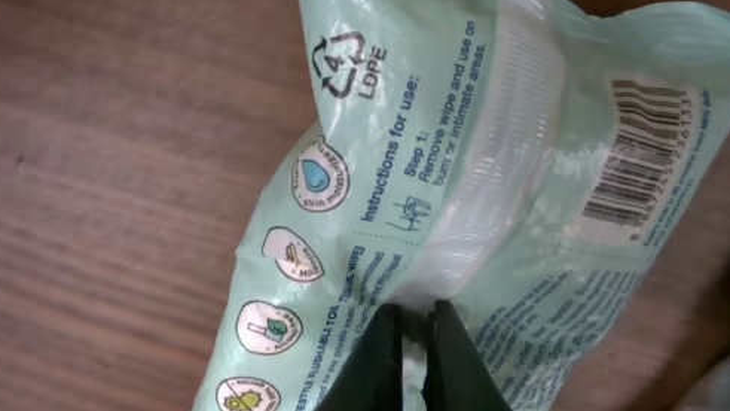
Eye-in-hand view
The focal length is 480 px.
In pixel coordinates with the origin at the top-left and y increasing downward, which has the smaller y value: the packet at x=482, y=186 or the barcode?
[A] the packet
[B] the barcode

B

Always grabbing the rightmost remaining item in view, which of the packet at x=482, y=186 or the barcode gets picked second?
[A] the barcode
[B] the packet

B

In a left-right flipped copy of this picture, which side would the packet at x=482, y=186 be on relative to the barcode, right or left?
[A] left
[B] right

B

